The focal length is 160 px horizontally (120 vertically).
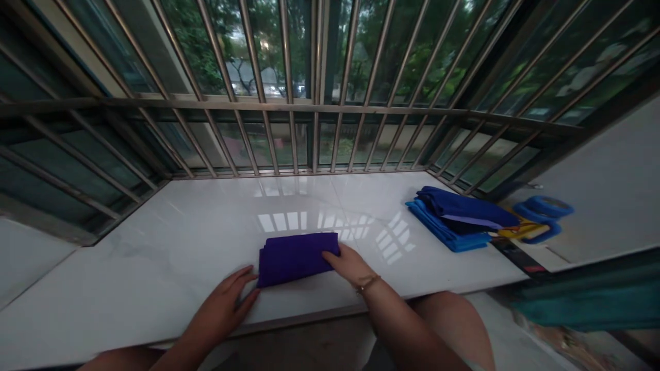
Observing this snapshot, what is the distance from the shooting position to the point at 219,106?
1.817ft

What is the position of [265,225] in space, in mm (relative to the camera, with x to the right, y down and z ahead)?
(-465, 469, 1256)

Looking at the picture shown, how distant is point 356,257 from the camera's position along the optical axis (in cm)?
37.9

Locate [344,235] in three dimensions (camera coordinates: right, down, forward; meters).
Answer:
(0.142, 0.553, 1.205)

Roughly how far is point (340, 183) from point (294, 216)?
1.812 feet

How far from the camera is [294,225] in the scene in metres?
1.360

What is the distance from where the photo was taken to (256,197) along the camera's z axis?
995 mm

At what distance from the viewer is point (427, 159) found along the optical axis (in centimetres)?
103.0

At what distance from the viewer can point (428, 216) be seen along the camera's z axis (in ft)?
1.927

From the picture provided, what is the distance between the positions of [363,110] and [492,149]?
1.957ft

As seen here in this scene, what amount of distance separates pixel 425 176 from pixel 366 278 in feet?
2.941

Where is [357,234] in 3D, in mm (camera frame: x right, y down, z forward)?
(245, 556, 1235)

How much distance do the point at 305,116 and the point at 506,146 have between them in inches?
32.83

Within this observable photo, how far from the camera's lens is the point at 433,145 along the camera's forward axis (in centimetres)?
97.5

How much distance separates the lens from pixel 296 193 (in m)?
1.054

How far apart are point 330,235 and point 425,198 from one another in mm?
428

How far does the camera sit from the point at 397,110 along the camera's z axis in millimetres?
671
